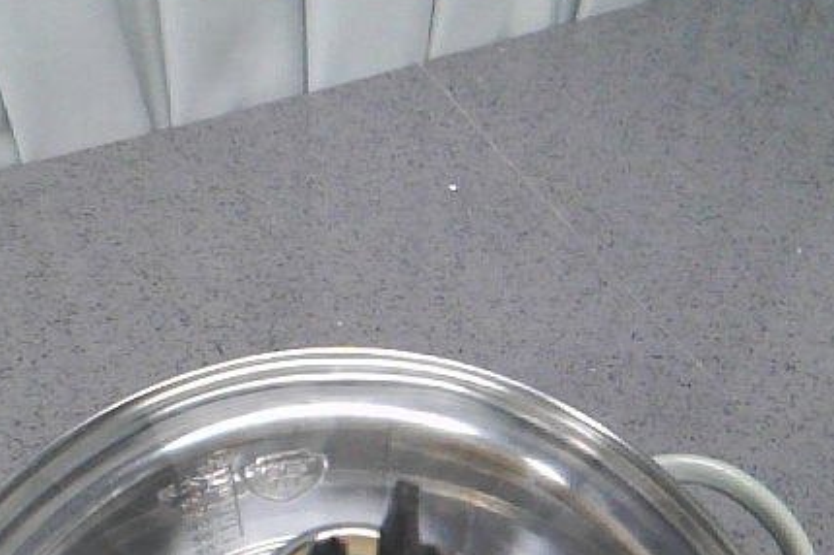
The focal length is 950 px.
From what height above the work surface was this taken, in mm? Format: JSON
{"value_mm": 373}

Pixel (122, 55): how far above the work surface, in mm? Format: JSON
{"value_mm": 66}

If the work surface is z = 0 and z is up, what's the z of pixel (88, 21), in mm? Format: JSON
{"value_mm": 92}

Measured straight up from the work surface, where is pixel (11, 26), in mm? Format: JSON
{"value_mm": 100}

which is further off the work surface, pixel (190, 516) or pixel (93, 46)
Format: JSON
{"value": "pixel (190, 516)"}

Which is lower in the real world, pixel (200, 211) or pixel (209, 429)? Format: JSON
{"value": "pixel (200, 211)"}

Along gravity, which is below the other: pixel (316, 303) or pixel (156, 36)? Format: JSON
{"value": "pixel (316, 303)"}

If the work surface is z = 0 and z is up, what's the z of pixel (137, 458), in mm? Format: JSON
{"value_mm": 135}

